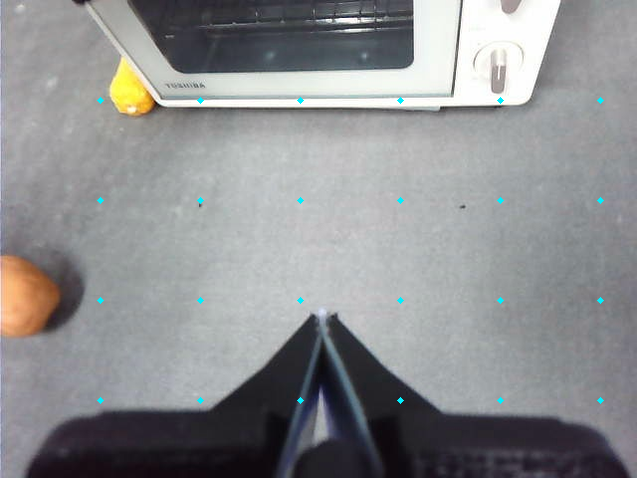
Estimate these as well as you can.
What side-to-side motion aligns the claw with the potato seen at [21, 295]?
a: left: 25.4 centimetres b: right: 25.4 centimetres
a
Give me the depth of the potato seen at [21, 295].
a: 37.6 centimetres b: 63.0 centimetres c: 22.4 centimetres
a
